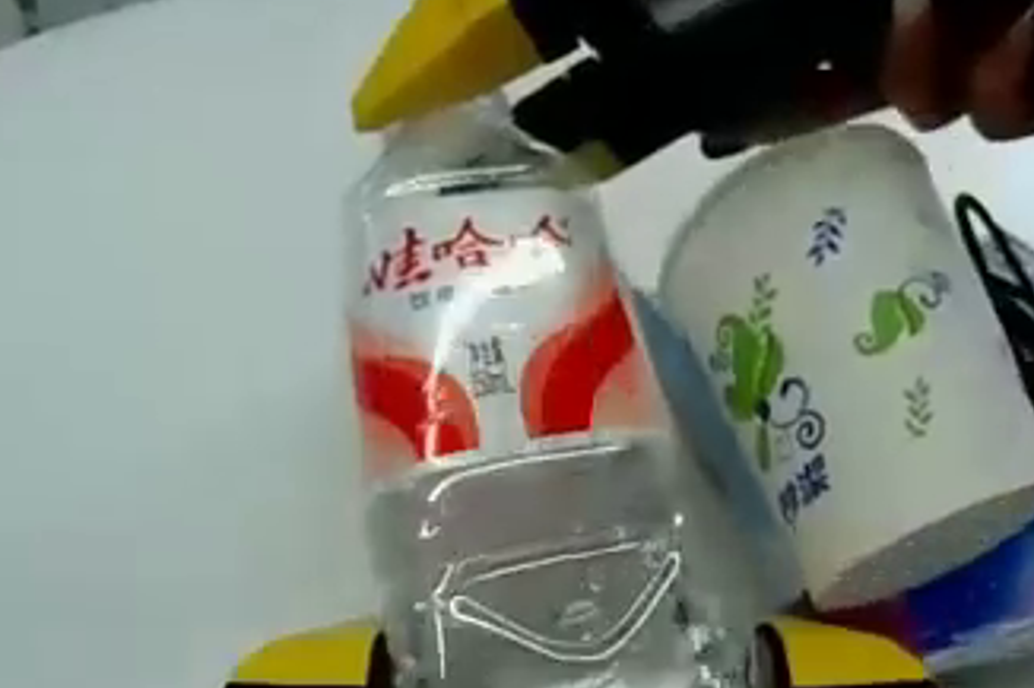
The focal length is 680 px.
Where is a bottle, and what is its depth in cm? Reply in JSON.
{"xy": [572, 670], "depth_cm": 8.9}
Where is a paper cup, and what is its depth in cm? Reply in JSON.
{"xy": [819, 283], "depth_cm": 11.4}
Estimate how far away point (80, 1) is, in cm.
66.3
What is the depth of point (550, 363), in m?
0.106
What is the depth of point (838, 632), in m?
0.094
